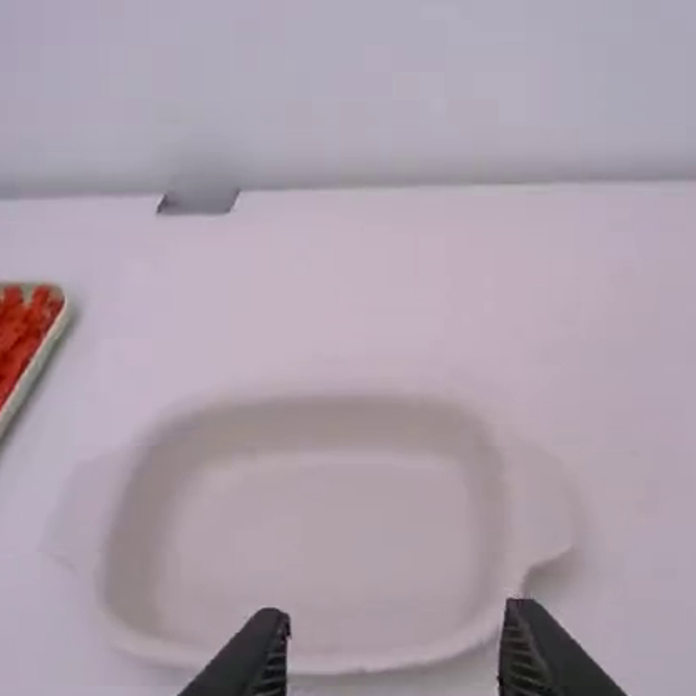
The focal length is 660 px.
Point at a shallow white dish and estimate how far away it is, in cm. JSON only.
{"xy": [386, 518], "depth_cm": 33.2}
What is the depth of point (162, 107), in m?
0.52
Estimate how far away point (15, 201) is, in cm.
56.7
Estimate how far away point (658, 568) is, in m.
0.31
